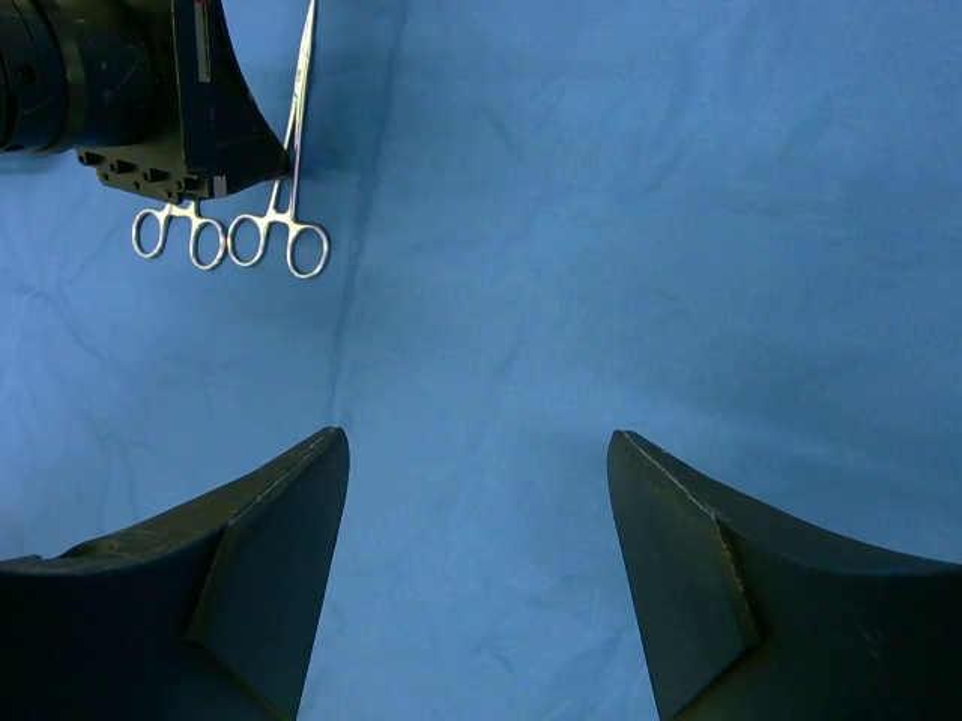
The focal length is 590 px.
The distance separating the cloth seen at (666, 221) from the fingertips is 17 centimetres.
